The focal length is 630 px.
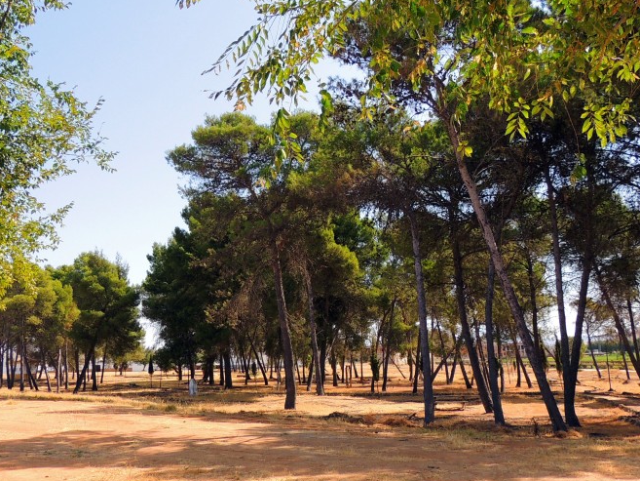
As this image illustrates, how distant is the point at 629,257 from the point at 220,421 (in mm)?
15756

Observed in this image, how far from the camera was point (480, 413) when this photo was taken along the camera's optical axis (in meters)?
25.4

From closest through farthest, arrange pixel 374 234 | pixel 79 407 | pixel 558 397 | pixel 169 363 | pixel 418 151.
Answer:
pixel 418 151
pixel 79 407
pixel 558 397
pixel 374 234
pixel 169 363

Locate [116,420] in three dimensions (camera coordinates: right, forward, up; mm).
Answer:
(-6282, 19198, -5521)

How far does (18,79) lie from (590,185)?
1632 centimetres

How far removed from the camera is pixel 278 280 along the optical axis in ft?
84.7

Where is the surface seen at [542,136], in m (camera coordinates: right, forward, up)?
(6.09, 17.38, 2.87)

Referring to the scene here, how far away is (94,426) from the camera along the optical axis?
1752cm

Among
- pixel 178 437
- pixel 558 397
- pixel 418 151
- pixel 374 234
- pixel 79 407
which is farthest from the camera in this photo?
pixel 374 234

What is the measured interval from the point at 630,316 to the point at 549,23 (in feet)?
119

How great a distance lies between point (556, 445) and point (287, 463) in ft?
20.9

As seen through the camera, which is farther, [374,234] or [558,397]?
[374,234]

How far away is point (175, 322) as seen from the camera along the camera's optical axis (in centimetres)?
4233

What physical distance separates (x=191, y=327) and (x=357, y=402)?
15246mm

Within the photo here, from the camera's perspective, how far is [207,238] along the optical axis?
32502mm

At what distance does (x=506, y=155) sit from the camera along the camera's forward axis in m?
17.6

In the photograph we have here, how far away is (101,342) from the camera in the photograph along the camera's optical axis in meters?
48.4

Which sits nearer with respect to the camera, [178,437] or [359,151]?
[178,437]

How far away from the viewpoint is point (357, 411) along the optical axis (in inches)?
955

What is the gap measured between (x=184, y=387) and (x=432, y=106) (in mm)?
38146

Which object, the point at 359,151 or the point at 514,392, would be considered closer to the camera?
the point at 359,151

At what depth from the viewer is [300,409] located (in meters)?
25.7

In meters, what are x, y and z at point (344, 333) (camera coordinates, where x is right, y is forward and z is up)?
(1.57, 41.08, -6.03)
